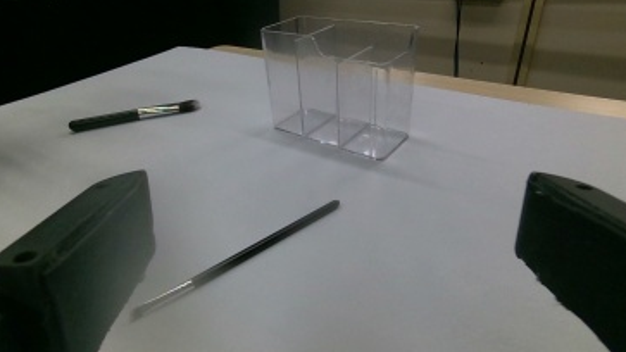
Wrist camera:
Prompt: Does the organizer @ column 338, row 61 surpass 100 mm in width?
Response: Yes

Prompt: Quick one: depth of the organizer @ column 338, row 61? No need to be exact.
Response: 30 cm

